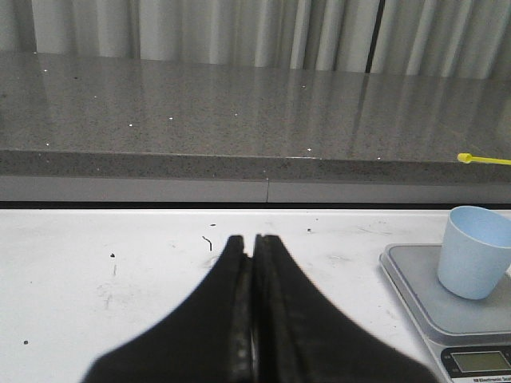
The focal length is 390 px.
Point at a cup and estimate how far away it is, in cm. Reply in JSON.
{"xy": [474, 262], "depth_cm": 40.6}
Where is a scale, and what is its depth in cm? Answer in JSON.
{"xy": [465, 333], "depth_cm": 39.6}
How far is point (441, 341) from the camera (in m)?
0.399
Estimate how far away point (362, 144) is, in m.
0.663
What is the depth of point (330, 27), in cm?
110.5
